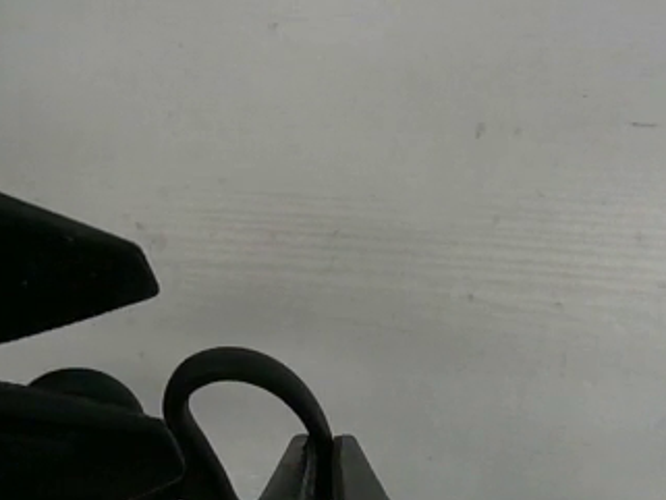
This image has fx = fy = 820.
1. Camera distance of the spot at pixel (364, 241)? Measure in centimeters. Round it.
34 centimeters
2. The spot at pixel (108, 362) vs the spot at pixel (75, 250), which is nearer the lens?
The spot at pixel (75, 250)
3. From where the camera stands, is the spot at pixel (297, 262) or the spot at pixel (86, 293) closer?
The spot at pixel (86, 293)
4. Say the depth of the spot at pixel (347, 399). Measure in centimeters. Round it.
33 centimeters
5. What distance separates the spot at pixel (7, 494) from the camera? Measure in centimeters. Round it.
11 centimeters
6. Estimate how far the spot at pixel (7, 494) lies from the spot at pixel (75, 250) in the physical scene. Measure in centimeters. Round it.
5 centimeters
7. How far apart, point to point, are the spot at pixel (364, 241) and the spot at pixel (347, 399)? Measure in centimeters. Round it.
7 centimeters
